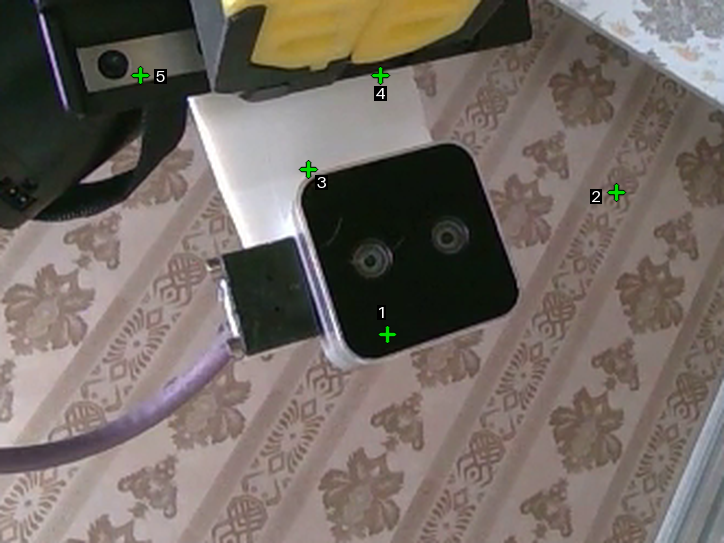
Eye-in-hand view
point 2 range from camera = 0.756 meters
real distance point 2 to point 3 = 0.620 meters
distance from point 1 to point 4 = 0.061 meters
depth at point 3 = 0.187 meters
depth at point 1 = 0.179 meters
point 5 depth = 0.177 meters
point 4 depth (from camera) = 0.196 meters
